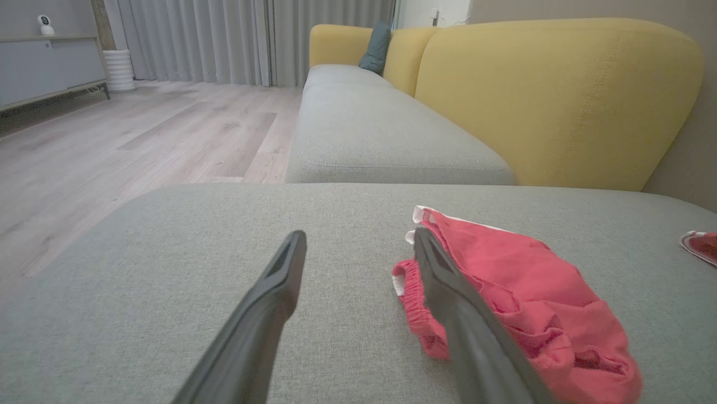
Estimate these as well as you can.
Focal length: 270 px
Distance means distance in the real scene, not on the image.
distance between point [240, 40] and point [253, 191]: 3.517 m
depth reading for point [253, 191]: 0.408 m
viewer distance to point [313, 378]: 0.182 m
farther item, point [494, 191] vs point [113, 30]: point [113, 30]
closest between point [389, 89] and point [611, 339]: point [611, 339]
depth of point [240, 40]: 3.076 m
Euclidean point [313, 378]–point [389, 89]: 1.483 m
